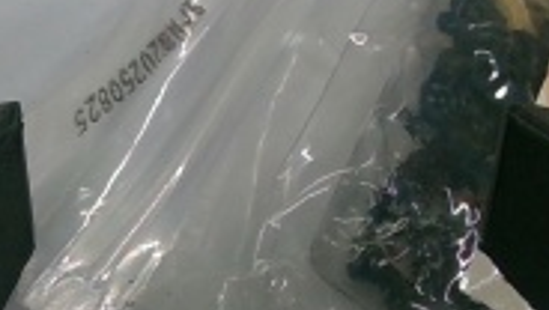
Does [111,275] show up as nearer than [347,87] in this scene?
Yes

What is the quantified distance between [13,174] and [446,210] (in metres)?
0.07

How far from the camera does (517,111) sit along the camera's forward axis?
0.10m

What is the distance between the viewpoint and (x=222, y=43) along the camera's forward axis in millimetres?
129

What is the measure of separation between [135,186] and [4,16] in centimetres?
4.3

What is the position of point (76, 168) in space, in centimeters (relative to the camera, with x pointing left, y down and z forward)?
(3.5, 0.2, 11.0)

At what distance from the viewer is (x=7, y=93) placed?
11.4 centimetres

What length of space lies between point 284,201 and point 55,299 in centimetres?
4.2

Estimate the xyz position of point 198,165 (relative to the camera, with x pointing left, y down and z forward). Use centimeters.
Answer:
(1.4, 0.2, 11.5)

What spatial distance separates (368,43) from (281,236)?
47mm

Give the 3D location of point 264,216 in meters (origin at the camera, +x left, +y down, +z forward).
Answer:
(0.002, 0.011, 0.112)

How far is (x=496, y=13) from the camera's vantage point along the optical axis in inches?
5.75

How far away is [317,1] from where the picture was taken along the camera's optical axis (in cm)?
13.8

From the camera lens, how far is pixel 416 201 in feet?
0.39

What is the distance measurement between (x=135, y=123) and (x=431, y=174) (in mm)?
55

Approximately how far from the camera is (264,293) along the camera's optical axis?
4.27 inches

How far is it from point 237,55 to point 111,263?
0.05m

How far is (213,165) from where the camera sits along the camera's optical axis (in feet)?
0.38

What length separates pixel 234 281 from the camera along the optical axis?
0.11 metres
